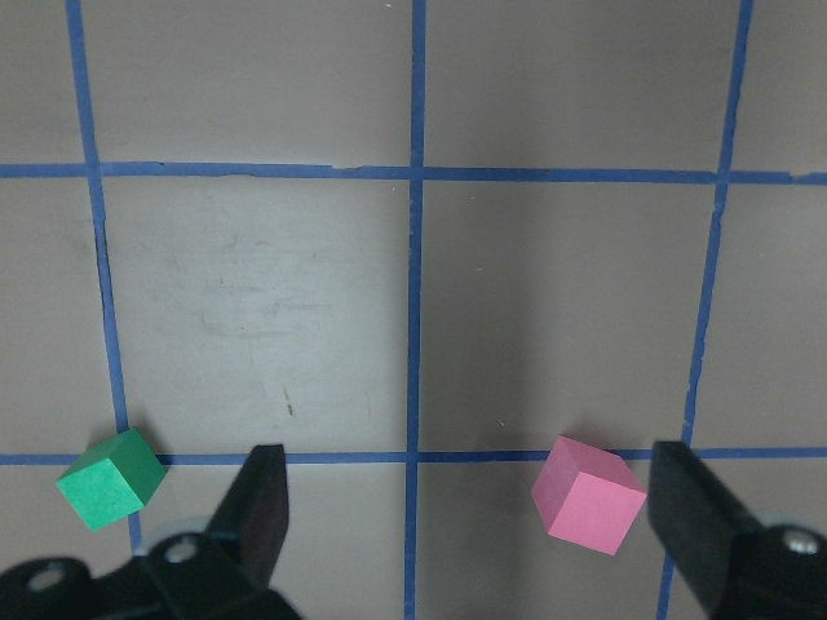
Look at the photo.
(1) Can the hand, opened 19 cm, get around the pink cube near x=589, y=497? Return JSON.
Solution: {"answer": true}
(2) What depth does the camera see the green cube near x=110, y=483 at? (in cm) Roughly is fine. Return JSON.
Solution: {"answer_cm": 46}
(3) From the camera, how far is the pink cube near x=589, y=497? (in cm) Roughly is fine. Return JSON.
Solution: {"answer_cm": 47}
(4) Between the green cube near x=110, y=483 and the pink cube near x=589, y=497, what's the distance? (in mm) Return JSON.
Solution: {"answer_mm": 367}
